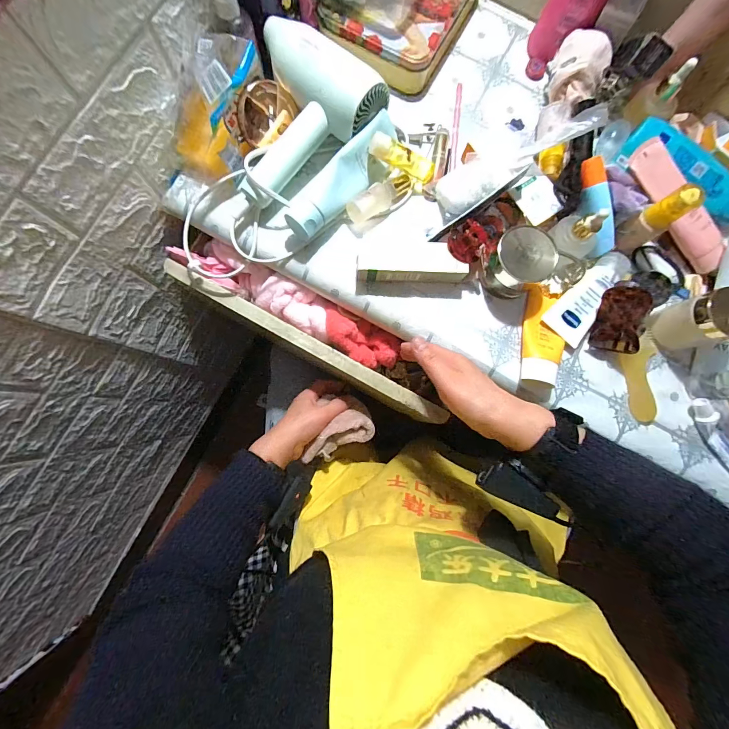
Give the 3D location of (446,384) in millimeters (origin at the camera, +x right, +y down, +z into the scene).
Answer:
(76, 19, 324)

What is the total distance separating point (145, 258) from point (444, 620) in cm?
51.8

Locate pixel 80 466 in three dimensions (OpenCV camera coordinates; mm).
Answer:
(-453, 163, 557)

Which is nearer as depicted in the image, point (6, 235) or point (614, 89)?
point (6, 235)

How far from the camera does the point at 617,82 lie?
16.76 inches

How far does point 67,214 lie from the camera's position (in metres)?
0.340

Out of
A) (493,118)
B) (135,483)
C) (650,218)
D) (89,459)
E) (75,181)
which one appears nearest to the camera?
(75,181)

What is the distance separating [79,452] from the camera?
53.3 centimetres

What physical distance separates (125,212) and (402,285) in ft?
1.077

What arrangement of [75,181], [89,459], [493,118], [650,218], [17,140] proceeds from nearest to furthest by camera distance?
[17,140], [75,181], [650,218], [493,118], [89,459]

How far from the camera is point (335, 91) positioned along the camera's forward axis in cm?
37.6

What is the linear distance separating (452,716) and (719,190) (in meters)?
0.600

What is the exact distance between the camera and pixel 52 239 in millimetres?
339

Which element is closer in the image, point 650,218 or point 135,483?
point 650,218

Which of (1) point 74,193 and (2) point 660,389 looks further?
(2) point 660,389

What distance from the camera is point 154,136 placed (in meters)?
0.385

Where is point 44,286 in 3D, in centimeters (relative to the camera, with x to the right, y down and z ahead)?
(-32.2, -7.9, 35.1)

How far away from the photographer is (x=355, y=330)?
0.443 meters

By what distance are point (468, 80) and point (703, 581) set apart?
0.582 meters

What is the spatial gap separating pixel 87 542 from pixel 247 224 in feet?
2.356

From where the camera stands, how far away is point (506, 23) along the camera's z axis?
18.71 inches

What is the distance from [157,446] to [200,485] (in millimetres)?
263

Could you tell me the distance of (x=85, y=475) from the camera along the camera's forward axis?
1.896ft
